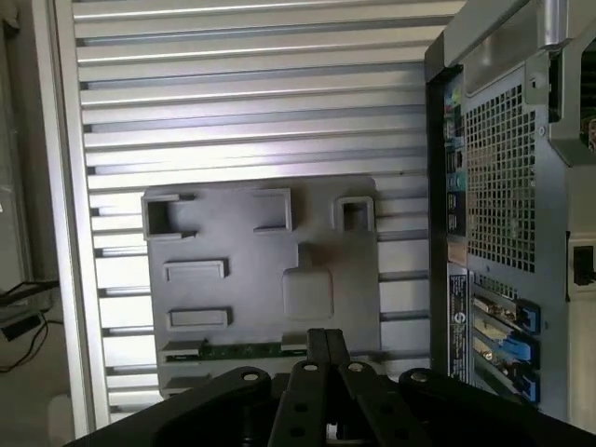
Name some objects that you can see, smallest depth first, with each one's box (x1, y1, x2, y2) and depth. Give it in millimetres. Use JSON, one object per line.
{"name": "metal computer case", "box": [426, 0, 596, 430], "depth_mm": 207}
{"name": "gray plastic tray", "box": [142, 176, 380, 395], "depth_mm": 347}
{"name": "black cable", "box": [0, 314, 63, 373], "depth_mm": 1206}

